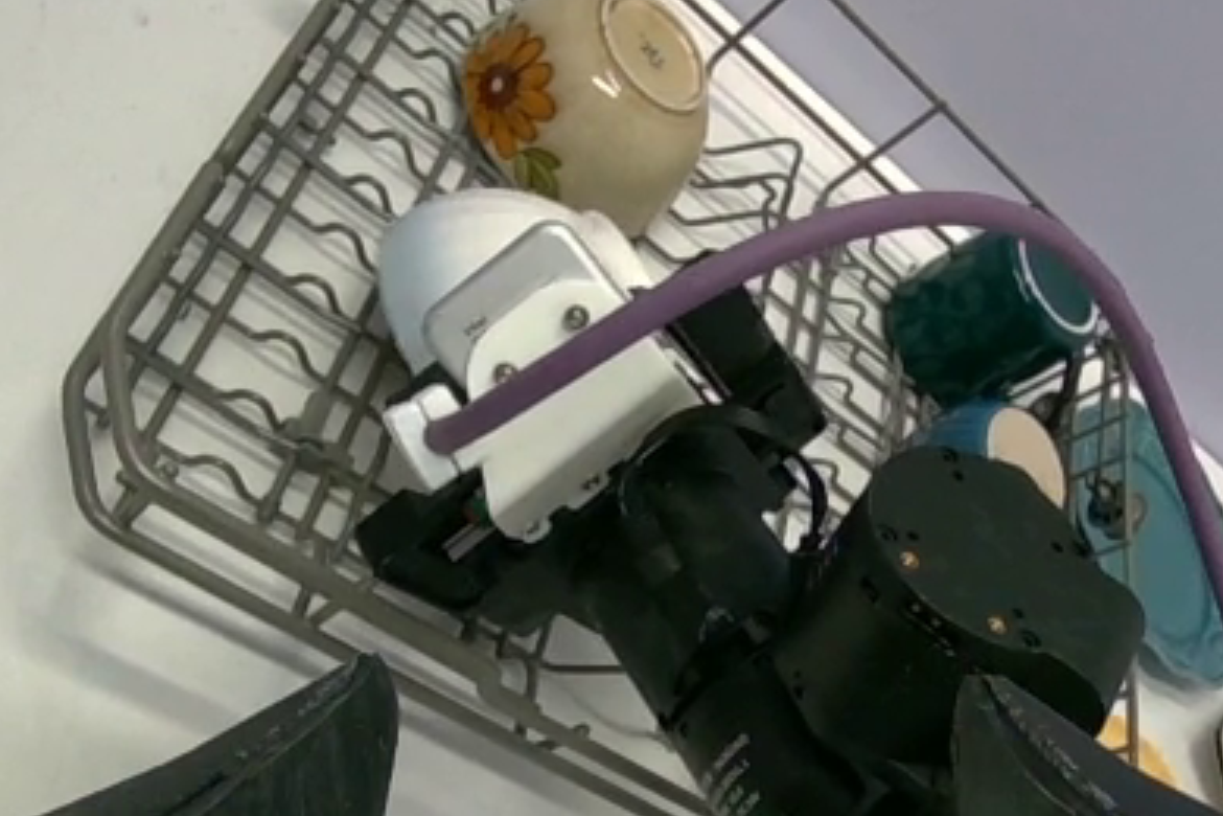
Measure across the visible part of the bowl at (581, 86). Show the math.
Physical span ≈ 10.2 cm
Edge pixels: (478, 43), (699, 140)
Span in the image = √((699 - 478)² + (140 - 43)²) = 241 px
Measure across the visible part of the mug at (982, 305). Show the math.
Physical span ≈ 8.3 cm
Edge pixels: (951, 248), (1023, 380)
Span in the image = √((1023 - 951)² + (380 - 248)²) = 150 px
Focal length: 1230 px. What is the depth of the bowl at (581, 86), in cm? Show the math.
Depth = focal length · physical span / span in the image = 1230 · 10.2 / 241 = 52.1 cm
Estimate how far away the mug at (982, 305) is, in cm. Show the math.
Depth = focal length · physical span / span in the image = 1230 · 8.3 / 150 = 68.1 cm
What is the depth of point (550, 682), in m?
0.471
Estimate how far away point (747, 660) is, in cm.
30.9
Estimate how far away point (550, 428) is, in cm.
30.0
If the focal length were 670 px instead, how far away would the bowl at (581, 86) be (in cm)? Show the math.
Depth = focal length · physical span / span in the image = 670 · 10.2 / 241 = 28.4 cm
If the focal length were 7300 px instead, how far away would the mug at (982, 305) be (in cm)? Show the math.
Depth = focal length · physical span / span in the image = 7300 · 8.3 / 150 = 403.9 cm
